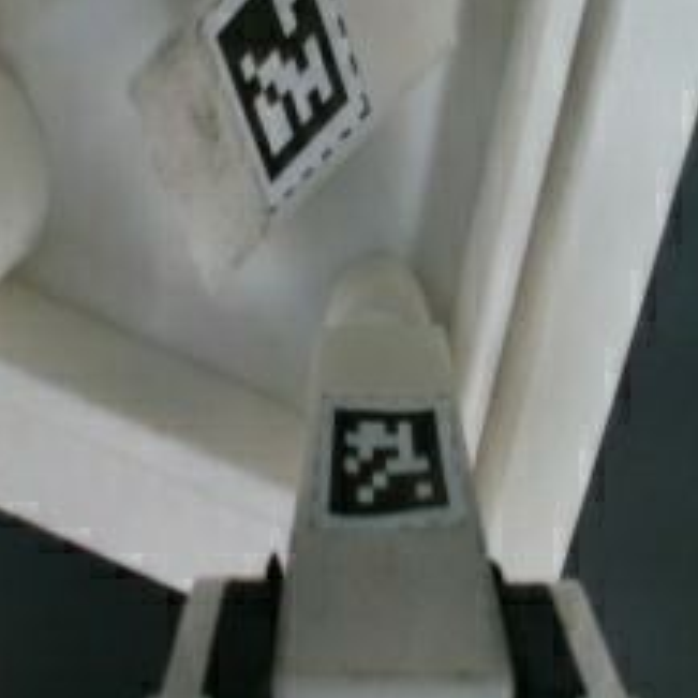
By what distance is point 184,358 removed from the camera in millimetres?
158

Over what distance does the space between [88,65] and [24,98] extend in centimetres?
2.0

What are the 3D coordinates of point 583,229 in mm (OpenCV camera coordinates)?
(54, -15, 116)

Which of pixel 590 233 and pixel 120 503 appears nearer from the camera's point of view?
pixel 590 233

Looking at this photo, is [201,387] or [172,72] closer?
[172,72]

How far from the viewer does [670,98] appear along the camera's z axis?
108mm

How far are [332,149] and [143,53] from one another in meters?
0.062

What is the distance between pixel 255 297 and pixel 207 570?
0.152ft

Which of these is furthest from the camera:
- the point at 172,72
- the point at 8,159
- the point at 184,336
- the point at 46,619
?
the point at 46,619

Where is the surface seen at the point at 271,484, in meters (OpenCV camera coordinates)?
(-0.021, 0.021, 0.139)

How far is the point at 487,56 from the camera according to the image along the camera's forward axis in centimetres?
13.3

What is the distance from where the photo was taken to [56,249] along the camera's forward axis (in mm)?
152

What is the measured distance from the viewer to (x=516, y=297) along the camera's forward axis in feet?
0.395

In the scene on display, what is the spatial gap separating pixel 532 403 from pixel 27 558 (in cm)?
17.4

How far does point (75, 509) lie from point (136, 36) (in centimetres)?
7.5

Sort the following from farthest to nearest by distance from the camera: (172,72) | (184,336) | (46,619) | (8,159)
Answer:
1. (46,619)
2. (184,336)
3. (8,159)
4. (172,72)

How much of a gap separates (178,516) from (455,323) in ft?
0.273

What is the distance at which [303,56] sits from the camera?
107mm

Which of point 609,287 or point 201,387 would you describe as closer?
point 609,287

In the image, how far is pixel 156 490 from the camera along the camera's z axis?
141 millimetres

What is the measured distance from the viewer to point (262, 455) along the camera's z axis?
0.472 ft

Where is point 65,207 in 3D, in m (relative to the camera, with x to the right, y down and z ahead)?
(-0.082, -0.023, 0.149)

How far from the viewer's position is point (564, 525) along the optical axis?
0.440 feet
